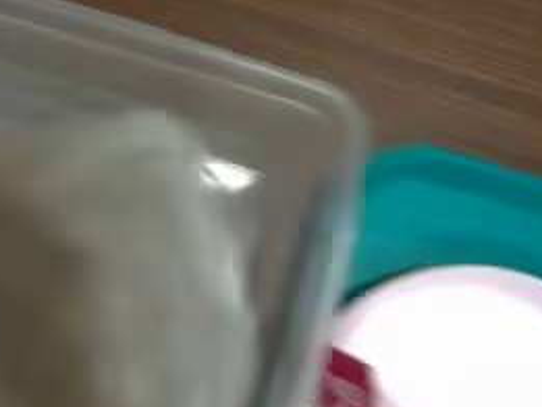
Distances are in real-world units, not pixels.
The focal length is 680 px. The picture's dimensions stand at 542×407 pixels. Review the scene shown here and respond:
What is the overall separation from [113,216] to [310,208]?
12.6cm

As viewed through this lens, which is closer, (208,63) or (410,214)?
(208,63)

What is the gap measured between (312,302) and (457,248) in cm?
14.8

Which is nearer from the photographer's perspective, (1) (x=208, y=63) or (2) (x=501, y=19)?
(1) (x=208, y=63)

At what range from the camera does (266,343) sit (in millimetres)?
243

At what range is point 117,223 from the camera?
12.6cm

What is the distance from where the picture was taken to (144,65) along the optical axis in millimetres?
237

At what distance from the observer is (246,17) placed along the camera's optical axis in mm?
351

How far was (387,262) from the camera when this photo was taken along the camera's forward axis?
346 millimetres

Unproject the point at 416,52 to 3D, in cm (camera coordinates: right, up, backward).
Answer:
(7.2, 7.6, -36.8)

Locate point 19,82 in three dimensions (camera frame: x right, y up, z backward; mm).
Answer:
(-110, 53, -288)

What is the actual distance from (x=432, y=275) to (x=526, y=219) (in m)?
0.069

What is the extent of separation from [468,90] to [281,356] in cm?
20.3

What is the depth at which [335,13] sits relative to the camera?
0.362 metres

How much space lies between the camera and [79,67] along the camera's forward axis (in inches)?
9.90

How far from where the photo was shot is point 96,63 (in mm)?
245

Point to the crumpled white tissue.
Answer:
(104, 376)

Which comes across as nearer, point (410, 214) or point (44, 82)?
point (44, 82)
